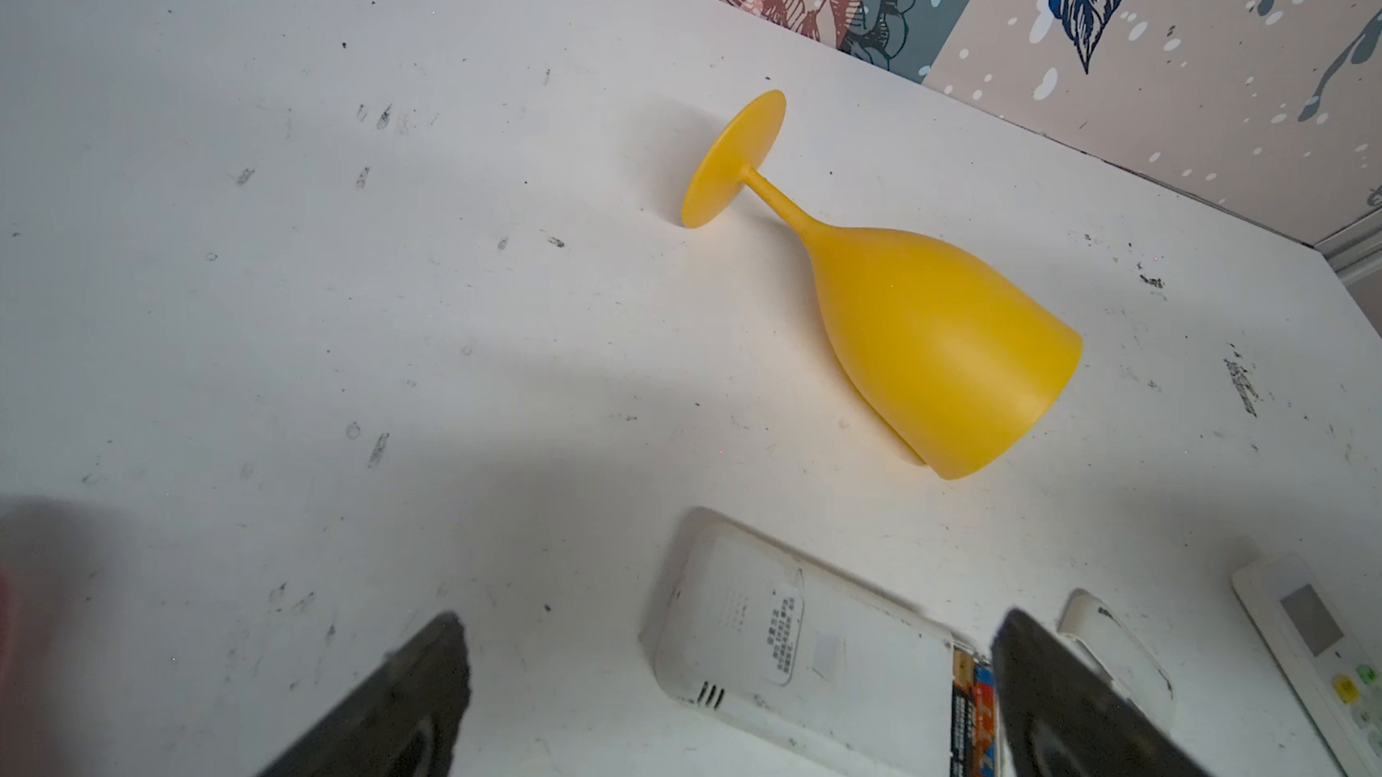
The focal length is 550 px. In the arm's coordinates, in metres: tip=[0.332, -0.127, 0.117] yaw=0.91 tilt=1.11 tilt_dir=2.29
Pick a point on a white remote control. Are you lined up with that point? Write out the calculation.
White remote control: at (1364, 711)
Spot straight below the gripper: (603, 683)
Gap right in the image ≈ 0.367 m
Gap up in the image ≈ -0.009 m
Image right, in the arm's axes = (cos(yaw), sin(yaw)) = (cos(0.91), sin(0.91)) = (0.614, 0.790)
Image up, in the arm's axes = (-sin(yaw), cos(yaw)) = (-0.790, 0.614)
Move = gap right · image right + gap up · image up = 0.367 · (0.614, 0.790) + (-0.009) · (-0.790, 0.614) = (0.232, 0.284) m
Target = tip + move = (0.332, -0.127) + (0.232, 0.284) = (0.564, 0.157) m
Length of the move = √(0.232² + 0.284²) = 0.367 m
Lined up (within 0.02 m)? 0.367 ≥ 0.02, so no
